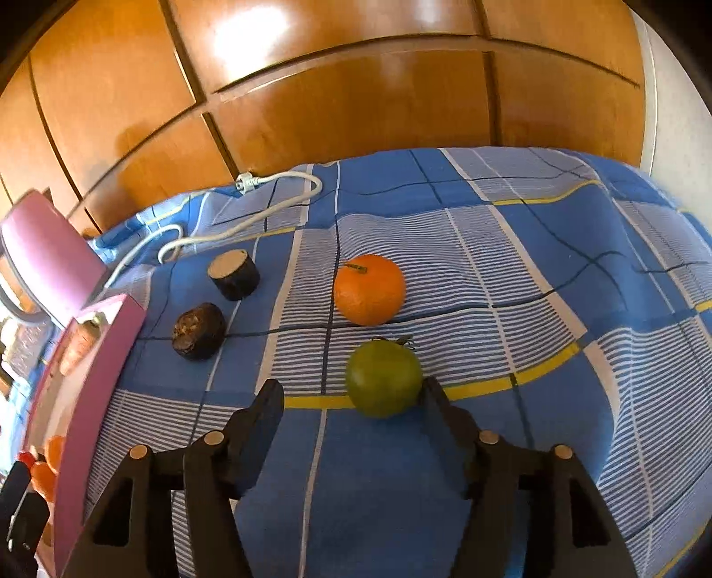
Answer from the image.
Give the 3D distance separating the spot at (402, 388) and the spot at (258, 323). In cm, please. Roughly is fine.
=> I'd say 11 centimetres.
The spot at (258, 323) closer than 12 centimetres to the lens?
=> No
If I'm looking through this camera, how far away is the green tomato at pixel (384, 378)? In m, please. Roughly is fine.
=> That's 0.10 metres.
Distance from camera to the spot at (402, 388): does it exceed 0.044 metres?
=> Yes
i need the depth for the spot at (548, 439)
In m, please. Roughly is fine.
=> 0.08 metres, roughly.
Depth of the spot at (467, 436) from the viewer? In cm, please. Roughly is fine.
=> About 7 centimetres from the camera.
